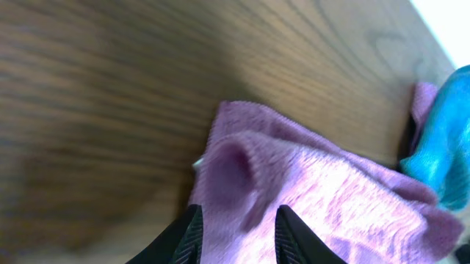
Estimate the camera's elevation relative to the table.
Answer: The camera is 11.1 cm above the table.
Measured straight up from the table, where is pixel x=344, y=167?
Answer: Measured up from the table, pixel x=344, y=167 is at 2.3 cm.
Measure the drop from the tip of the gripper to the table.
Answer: To bring its tips level with the table, the hand must descend 3.5 cm.
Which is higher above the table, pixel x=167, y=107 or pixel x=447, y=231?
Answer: Of pixel x=167, y=107 and pixel x=447, y=231, pixel x=447, y=231 is higher.
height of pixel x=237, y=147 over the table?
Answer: Relative to the table, the height of pixel x=237, y=147 is 1.6 cm.
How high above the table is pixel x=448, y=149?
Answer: Relative to the table, the height of pixel x=448, y=149 is 4.2 cm.
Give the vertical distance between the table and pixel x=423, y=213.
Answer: Pixel x=423, y=213 is 3.7 cm above the table.
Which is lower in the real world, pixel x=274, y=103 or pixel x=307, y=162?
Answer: Of pixel x=274, y=103 and pixel x=307, y=162, pixel x=274, y=103 is lower.
